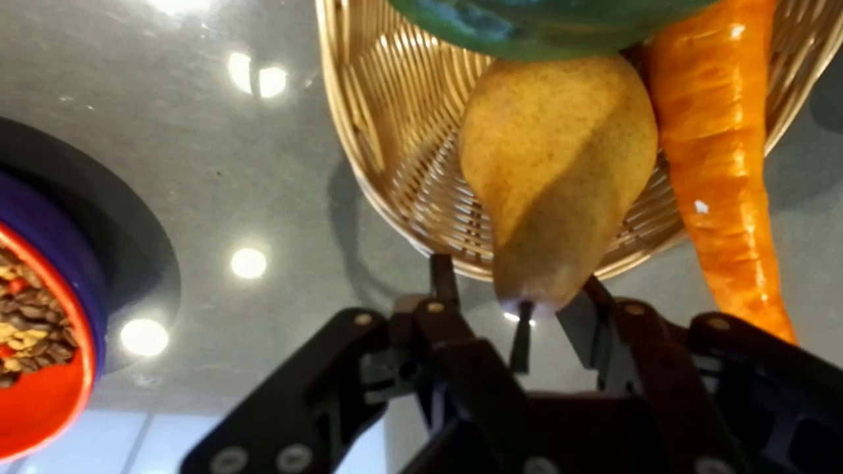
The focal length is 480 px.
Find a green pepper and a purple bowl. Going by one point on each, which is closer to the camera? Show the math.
Green pepper: pixel (546, 26), depth ≈ 12.5 cm
Purple bowl: pixel (53, 234), depth ≈ 18.2 cm
Compare the depths: 12.5 < 18.2
Answer: green pepper
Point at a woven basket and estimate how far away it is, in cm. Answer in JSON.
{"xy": [349, 125], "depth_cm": 14.8}
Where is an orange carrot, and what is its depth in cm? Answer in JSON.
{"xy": [718, 164], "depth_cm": 13.9}
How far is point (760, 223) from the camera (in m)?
0.137
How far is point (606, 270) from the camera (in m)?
0.183
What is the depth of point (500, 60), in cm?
15.5
